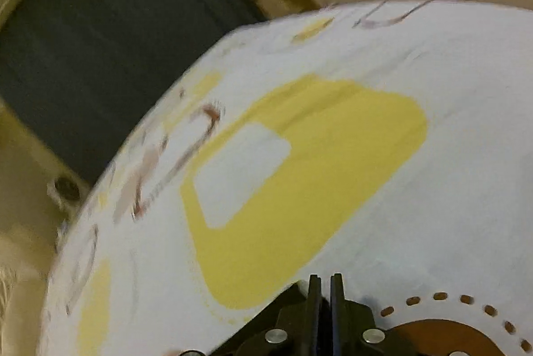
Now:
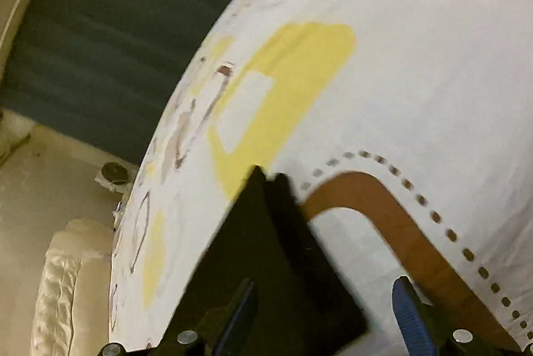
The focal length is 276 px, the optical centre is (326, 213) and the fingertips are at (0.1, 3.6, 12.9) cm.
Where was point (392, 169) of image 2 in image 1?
[507, 325]
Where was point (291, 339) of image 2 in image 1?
out of view
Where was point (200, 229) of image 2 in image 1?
[161, 312]
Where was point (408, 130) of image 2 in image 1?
[528, 277]
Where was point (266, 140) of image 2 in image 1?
[285, 229]
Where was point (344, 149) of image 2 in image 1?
[435, 285]
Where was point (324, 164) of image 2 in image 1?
[402, 299]
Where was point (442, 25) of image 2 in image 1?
out of view
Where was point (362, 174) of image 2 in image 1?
[466, 328]
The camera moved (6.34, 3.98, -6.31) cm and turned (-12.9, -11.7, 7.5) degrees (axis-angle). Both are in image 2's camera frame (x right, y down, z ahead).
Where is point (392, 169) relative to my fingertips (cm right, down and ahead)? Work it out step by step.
Same point in image 1: (507, 325)
Lens distortion: too large to triangulate
Depth ≈ 14.3 cm
Right of the camera ≈ 3.6 cm
Down from the camera ≈ -2.3 cm
Offset = (right, down, depth) - fingertips = (3.6, -2.3, 14.3) - (0.1, 3.6, 12.9) = (3.5, -5.9, 1.4) cm
Between the fingers? no
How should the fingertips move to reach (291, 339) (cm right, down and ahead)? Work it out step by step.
Same point in image 1: out of view, so can't triangulate
Depth ≈ 15.6 cm
Right of the camera ≈ -2.1 cm
Down from the camera ≈ 7.8 cm
Offset = (right, down, depth) - fingertips = (-2.1, 7.8, 15.6) - (0.1, 3.6, 12.9) = (-2.2, 4.2, 2.7) cm
Between the fingers? no
